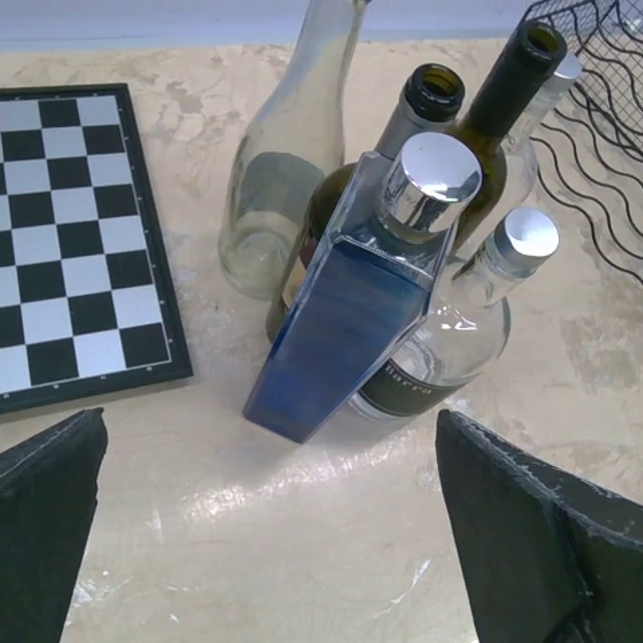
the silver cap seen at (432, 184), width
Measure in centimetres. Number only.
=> 3
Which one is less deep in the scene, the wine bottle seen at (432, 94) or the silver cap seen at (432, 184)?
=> silver cap
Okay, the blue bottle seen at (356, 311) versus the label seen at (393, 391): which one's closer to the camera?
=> blue bottle
